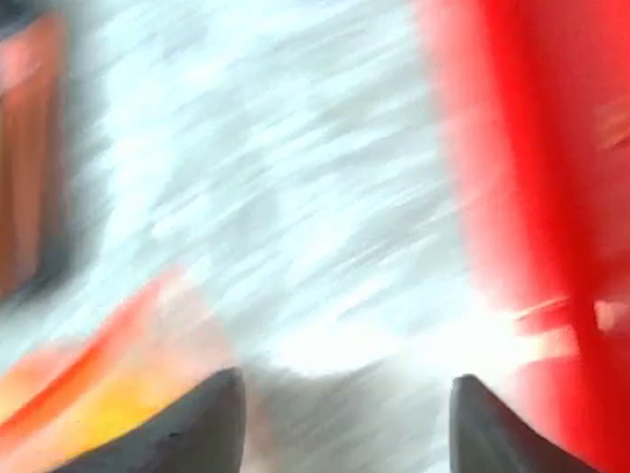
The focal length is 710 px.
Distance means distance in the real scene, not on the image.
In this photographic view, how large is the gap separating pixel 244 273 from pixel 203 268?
0.032 metres

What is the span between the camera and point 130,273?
1.547 feet

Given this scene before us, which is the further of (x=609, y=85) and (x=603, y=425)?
(x=609, y=85)

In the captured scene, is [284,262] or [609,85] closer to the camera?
[609,85]

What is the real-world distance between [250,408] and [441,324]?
126 millimetres

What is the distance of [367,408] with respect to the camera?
36.2 centimetres

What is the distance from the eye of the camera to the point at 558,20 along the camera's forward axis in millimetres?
336

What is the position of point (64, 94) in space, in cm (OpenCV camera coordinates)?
(-18.0, -10.1, 53.6)

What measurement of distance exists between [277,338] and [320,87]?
144 mm

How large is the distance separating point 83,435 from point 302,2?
28.0cm

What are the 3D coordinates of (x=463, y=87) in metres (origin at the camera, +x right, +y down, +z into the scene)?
(0.075, -0.075, 0.363)

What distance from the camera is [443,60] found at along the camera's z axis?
0.372m

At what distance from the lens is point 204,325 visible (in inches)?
16.96

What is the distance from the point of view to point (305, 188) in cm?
40.6

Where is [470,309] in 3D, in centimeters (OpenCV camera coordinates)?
(7.6, 3.6, 34.0)

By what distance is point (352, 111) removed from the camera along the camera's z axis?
397 mm

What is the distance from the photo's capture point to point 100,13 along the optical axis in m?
0.529

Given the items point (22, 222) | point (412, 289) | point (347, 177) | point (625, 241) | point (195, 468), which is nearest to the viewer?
point (195, 468)

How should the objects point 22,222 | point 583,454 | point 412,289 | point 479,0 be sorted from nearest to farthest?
point 583,454, point 479,0, point 412,289, point 22,222

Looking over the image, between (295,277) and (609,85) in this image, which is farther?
(295,277)

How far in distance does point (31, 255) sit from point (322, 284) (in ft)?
0.788

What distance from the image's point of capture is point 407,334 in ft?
1.169

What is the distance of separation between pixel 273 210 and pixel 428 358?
0.424ft
